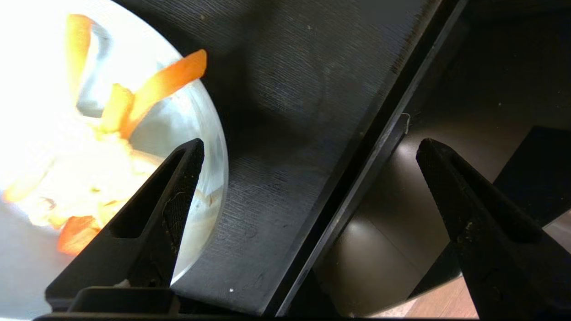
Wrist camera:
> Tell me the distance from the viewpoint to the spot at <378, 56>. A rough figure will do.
6 in from the camera.
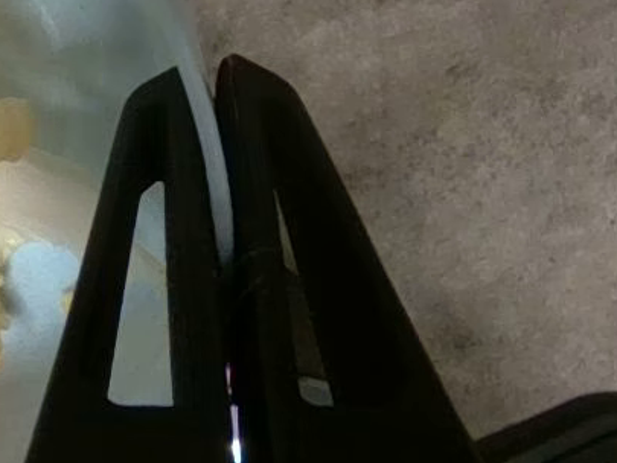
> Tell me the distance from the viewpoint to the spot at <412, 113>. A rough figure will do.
29 in from the camera.
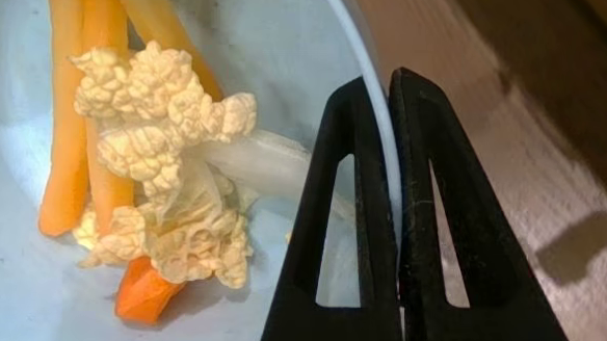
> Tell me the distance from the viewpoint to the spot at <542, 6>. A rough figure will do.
26 in from the camera.
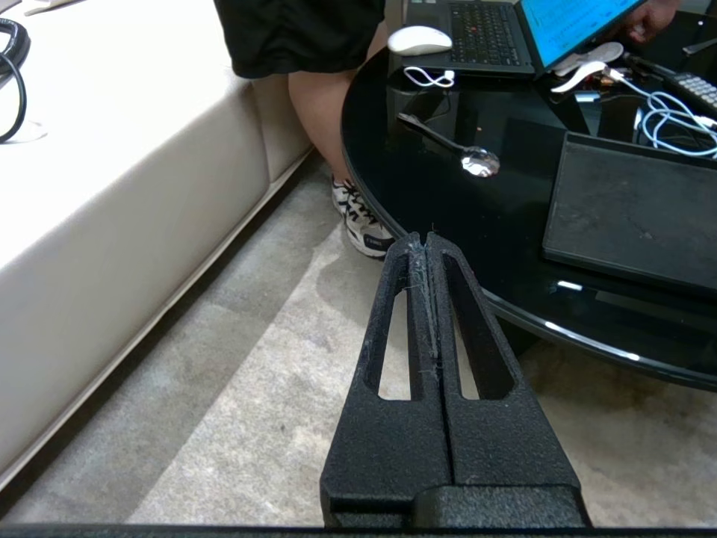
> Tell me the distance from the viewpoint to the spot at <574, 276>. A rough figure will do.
20 in from the camera.
